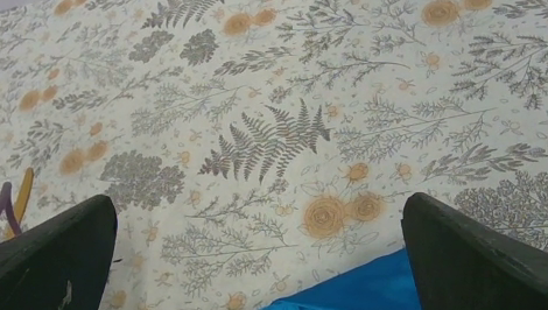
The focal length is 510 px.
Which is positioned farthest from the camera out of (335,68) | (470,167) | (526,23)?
(335,68)

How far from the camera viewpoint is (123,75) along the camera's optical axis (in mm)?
713

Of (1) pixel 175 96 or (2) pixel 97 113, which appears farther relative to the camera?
(2) pixel 97 113

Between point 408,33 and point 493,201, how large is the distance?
0.712 ft

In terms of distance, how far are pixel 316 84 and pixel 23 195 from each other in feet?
1.377

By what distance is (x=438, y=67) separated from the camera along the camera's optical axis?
1.725 feet

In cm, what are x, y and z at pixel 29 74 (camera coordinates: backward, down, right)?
(-80.9, -13.3, -40.0)

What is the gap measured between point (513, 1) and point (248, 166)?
330 millimetres

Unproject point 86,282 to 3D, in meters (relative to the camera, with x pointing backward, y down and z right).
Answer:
(-0.124, 0.032, -0.047)

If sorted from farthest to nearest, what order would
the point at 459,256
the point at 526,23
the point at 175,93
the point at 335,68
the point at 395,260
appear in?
1. the point at 175,93
2. the point at 335,68
3. the point at 526,23
4. the point at 395,260
5. the point at 459,256

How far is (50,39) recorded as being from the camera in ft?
2.745

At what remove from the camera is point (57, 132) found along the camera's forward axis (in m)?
0.709

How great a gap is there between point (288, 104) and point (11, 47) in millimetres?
581

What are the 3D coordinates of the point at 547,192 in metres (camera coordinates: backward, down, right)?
(-0.427, 0.032, 0.229)

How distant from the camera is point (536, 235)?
41.5 centimetres

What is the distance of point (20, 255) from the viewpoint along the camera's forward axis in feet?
0.312

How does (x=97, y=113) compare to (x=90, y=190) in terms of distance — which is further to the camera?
(x=97, y=113)

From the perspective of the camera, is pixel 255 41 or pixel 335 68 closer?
pixel 335 68

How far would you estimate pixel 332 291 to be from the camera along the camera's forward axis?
434 millimetres

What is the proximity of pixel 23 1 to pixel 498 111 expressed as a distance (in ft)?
2.787

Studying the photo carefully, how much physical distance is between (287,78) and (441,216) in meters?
0.485

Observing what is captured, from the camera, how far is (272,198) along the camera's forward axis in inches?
20.68

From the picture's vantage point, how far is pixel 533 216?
1.387 feet
